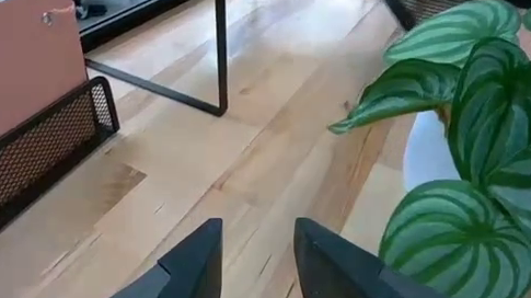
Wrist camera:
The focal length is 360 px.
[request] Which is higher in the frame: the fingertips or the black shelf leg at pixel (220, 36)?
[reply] The black shelf leg at pixel (220, 36).
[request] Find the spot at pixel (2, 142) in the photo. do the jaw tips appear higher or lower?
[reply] Lower.
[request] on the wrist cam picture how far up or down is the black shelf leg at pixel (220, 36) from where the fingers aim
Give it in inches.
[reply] Up 2.4 inches.
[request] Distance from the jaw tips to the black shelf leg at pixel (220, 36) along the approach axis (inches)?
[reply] 8.0 inches.
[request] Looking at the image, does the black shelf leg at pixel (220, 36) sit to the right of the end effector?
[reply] No.
